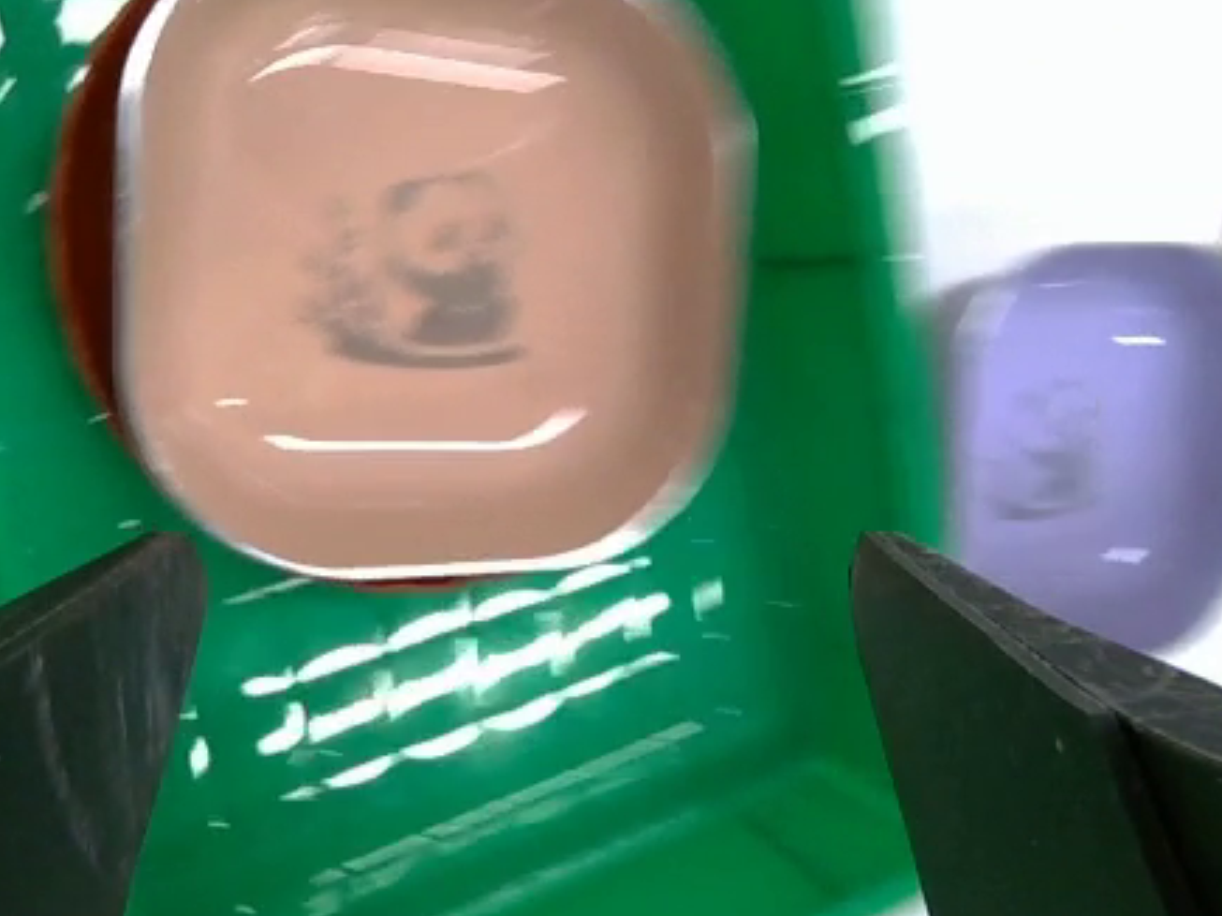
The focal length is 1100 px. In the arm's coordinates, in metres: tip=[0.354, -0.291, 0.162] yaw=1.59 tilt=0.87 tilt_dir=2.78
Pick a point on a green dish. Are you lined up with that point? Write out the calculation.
Green dish: pixel (484, 827)
Spot straight below the gripper: (328, 453)
Error right in the image ≈ 0.047 m
Error up in the image ≈ -0.116 m
Image right, in the arm's axes = (cos(yaw), sin(yaw)) = (cos(1.59), sin(1.59)) = (-0.019, 1.000)
Image up, in the arm's axes = (-sin(yaw), cos(yaw)) = (-1.000, -0.019)
Move = error right * image right + error up * image up = 0.047 * (-0.019, 1.000) + (-0.116) * (-1.000, -0.019) = (0.115, 0.049) m
Target = tip + move = (0.354, -0.291) + (0.115, 0.049) = (0.469, -0.242) m
Length of the move = sqrt(0.115^2 + 0.049^2) = 0.125 m
Lined up (within 0.02 m)? 0.125 >= 0.02, so no
